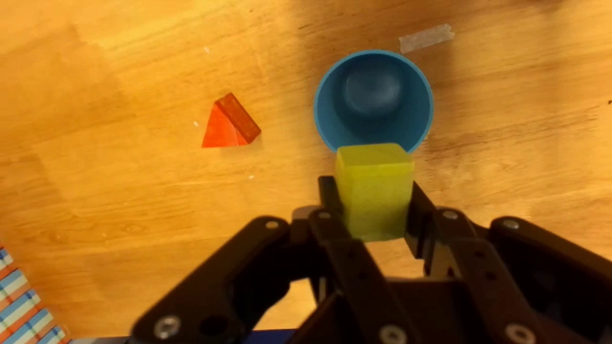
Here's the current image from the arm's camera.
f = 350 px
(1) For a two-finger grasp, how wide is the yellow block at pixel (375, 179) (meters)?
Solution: 0.029
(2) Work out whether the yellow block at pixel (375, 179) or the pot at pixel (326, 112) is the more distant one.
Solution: pot
